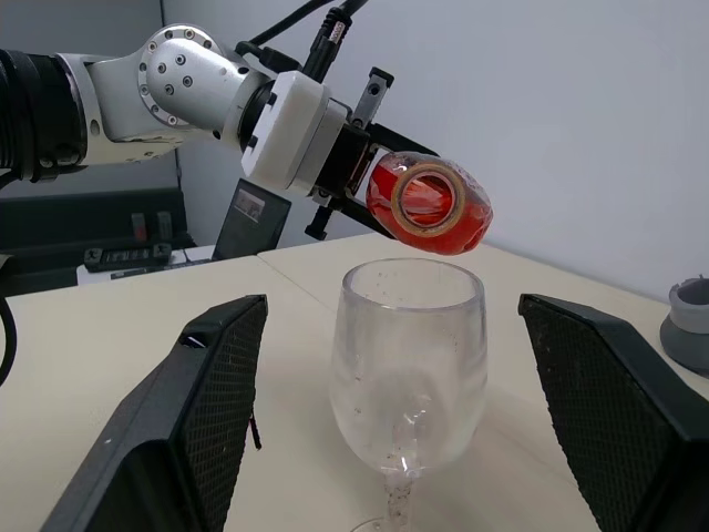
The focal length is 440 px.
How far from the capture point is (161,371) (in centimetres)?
6.7

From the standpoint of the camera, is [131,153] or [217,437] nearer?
[217,437]

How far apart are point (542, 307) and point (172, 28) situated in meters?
0.262

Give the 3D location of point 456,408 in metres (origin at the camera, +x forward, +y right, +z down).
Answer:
(0.191, 0.047, 0.061)

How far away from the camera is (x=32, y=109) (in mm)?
223

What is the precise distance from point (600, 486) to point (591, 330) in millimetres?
25

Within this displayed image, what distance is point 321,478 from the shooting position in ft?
1.005

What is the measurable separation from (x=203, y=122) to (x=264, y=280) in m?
0.423

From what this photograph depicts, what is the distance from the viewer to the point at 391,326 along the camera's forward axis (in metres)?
0.176

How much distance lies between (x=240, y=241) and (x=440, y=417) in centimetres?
88.5

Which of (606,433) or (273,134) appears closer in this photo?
(606,433)

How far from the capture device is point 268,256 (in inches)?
30.03

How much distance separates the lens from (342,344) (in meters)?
0.193

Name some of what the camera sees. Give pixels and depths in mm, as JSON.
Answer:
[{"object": "drink", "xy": [434, 212], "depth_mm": 210}]

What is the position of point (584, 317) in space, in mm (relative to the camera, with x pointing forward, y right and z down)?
(79, 43, 9)

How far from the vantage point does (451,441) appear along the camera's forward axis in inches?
7.68

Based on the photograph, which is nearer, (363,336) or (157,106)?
(363,336)

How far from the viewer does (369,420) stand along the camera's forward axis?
190mm
